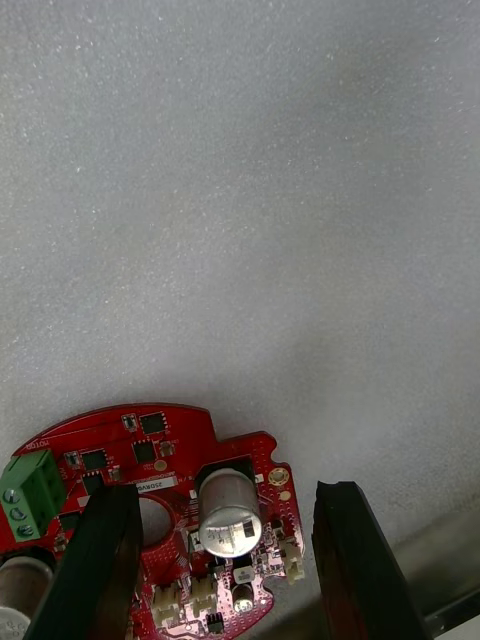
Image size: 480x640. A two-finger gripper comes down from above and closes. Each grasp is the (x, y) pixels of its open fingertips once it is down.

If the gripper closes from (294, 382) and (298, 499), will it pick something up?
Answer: No

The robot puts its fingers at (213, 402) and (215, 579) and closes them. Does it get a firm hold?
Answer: Yes

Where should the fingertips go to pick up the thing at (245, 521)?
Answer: [[157, 506], [296, 484]]

